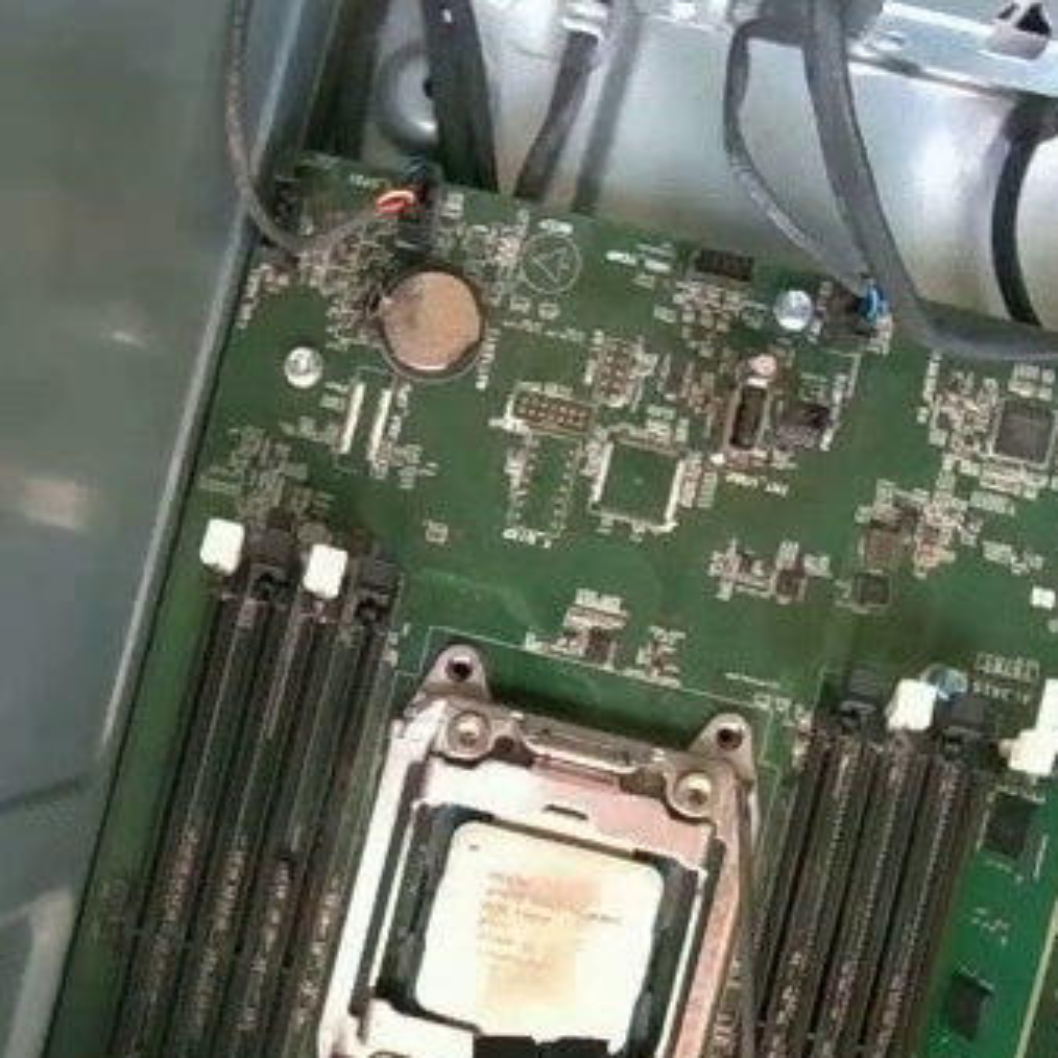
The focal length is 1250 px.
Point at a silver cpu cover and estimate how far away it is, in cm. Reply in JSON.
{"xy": [549, 868], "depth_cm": 24.3}
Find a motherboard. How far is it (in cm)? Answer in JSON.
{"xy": [743, 693], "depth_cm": 25.1}
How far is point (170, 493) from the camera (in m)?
0.247
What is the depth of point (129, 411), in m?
0.217
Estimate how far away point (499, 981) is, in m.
0.242
